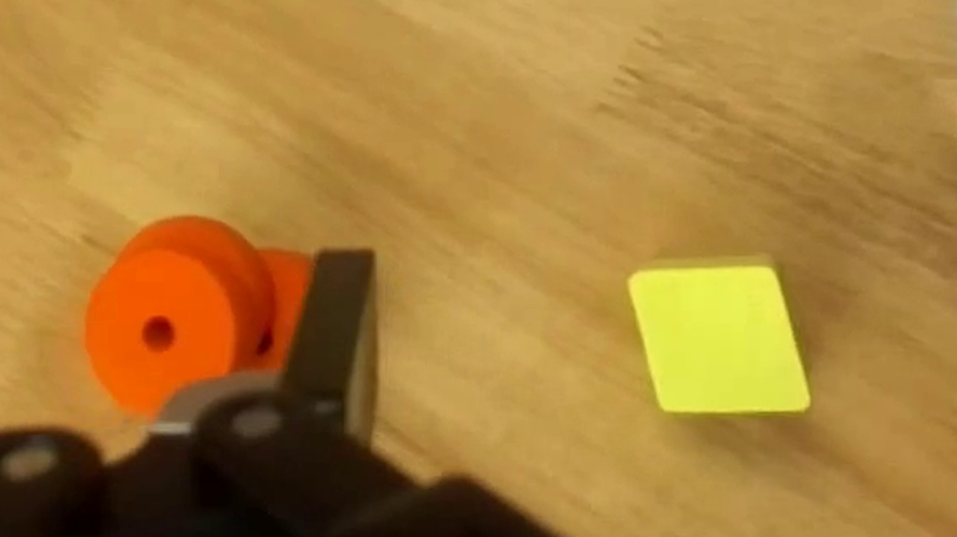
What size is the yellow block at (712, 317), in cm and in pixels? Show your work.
True span ≈ 3.0 cm
Edges: (698, 261), (737, 412)
Span in the image = √((737 − 698)² + (412 − 261)²) = 156 px
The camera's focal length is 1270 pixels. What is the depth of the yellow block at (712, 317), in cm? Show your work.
Depth = focal length × true span / span in the image = 1270 × 3.0 / 156 = 24.4 cm
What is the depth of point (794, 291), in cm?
27.6
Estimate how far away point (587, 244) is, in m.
0.286
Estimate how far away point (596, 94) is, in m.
0.286
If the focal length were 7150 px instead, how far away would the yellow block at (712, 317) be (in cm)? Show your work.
Depth = focal length × true span / span in the image = 7150 × 3.0 / 156 = 137.5 cm
